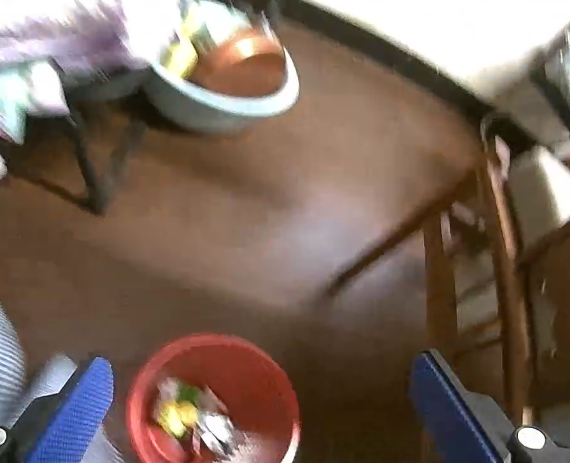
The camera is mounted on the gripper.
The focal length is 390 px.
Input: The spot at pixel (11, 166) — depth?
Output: 63.0 cm.
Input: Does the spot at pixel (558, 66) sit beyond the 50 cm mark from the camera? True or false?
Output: True.
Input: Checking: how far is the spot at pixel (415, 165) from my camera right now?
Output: 118.2 cm.
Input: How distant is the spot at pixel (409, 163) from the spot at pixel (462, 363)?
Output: 83.6 cm.
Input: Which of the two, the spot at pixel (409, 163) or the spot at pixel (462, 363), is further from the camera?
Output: The spot at pixel (409, 163).
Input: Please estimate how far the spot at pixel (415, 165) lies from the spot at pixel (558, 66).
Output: 72.7 cm.
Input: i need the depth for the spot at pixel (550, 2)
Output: 105.3 cm.
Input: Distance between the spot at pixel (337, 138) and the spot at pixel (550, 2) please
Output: 107.6 cm.
